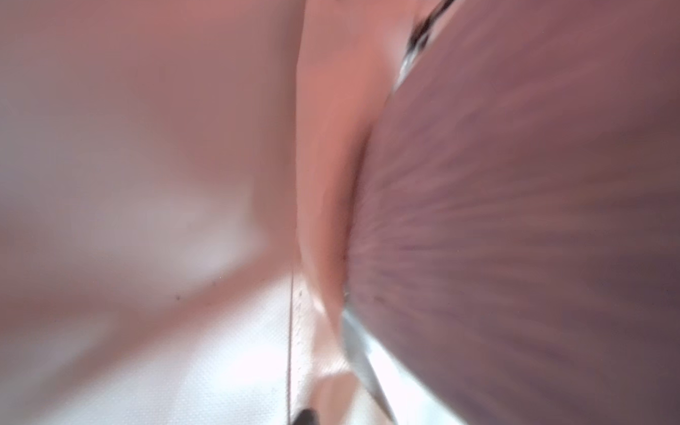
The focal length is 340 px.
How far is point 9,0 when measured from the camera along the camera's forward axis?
16.0 cm

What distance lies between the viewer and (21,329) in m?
0.164

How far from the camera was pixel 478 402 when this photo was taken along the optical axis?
3.20 inches

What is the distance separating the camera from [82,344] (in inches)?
6.68

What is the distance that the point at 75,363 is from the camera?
169 mm
